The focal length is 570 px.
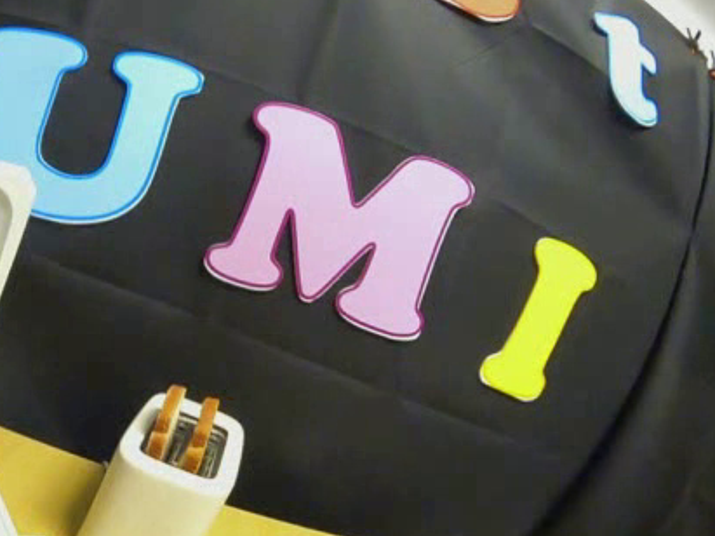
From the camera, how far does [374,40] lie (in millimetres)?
794

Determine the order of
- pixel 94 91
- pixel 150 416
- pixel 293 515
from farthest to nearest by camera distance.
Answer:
pixel 293 515 > pixel 94 91 > pixel 150 416

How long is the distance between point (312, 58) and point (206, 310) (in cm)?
43.8

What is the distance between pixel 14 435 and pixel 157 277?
1.063 feet

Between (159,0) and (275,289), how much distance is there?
49.5cm

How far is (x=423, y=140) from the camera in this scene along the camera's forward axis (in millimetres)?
820

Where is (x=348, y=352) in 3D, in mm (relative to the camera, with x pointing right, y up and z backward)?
(-10, -132, -790)

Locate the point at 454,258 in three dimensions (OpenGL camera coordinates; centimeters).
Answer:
(15.0, 1.9, -83.5)

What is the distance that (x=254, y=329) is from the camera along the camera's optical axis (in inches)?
29.43

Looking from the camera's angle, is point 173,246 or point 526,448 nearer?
point 173,246

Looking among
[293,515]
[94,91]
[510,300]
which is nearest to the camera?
[94,91]

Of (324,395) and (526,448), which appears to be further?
(526,448)

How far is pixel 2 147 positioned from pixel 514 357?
2.729ft

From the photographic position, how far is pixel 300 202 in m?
0.761

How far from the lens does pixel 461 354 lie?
846 mm

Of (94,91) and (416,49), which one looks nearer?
(94,91)

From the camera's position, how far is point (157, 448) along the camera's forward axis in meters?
0.478

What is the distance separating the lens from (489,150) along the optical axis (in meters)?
0.859

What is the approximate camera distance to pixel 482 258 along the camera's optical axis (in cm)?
84.9

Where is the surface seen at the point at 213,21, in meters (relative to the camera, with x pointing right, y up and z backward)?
(-0.161, 0.401, -0.719)

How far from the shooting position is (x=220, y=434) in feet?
1.892

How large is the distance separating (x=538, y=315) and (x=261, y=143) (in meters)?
0.515

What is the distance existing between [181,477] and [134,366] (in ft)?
0.972
